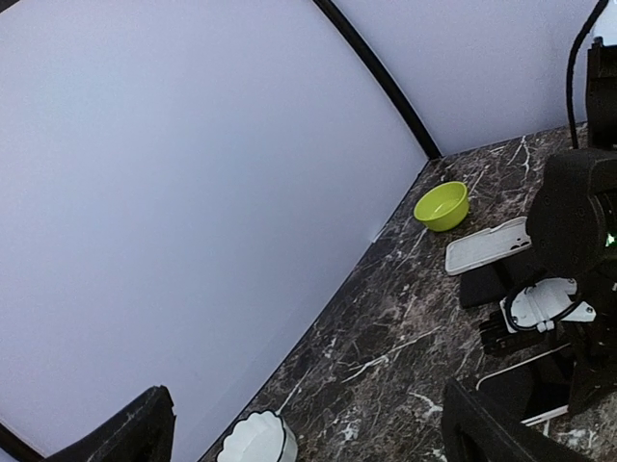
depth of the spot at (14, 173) 41.4cm.
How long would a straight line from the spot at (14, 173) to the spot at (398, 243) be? 74.9cm.
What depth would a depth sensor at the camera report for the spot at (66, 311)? 44.9cm.
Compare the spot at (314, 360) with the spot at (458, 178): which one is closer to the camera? The spot at (314, 360).
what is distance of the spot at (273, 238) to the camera 65.5cm.
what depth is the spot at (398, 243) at 66.7cm.
